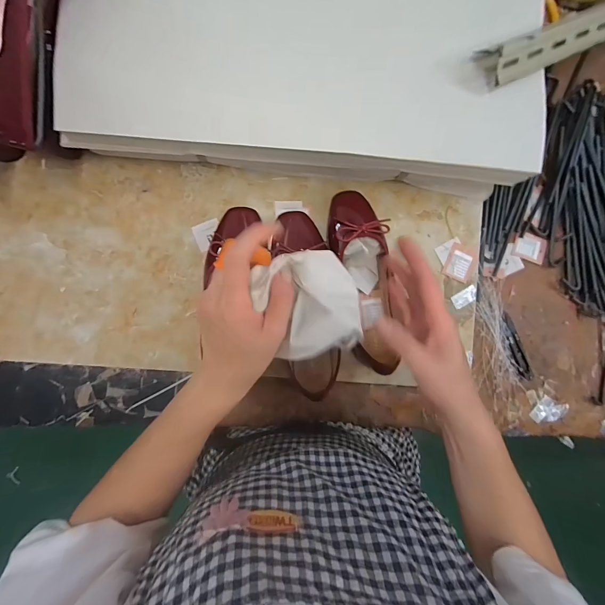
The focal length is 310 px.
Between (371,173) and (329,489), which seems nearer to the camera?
(329,489)

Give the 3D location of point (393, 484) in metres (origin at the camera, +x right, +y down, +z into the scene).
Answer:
(0.085, 0.168, 0.290)

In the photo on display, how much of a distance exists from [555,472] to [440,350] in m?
1.592

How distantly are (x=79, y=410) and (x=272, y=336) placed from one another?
1.139ft

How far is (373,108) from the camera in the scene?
45.9 centimetres

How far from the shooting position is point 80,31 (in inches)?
12.93

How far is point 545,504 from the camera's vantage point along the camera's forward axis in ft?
4.521

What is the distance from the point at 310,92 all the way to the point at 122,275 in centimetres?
37.1

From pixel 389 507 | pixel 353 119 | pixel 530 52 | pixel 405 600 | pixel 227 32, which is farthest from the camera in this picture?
pixel 353 119

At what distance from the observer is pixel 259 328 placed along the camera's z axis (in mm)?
249

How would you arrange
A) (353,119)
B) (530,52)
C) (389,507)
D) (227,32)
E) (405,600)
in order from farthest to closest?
(353,119) > (227,32) > (530,52) > (389,507) > (405,600)

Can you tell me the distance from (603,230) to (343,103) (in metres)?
0.432

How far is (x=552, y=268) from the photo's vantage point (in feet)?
1.535

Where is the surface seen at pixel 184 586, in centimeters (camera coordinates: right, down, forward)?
(-7.2, 17.1, 18.9)

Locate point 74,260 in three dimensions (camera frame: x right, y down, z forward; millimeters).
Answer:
(-302, -55, 414)

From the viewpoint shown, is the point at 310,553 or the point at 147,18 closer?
the point at 310,553

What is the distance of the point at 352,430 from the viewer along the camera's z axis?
436mm

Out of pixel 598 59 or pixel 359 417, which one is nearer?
pixel 359 417

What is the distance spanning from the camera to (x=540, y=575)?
0.852 feet

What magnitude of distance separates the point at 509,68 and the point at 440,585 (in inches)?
19.08

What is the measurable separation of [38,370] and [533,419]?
2.286ft

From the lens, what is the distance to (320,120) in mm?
477

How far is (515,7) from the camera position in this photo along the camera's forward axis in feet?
1.208
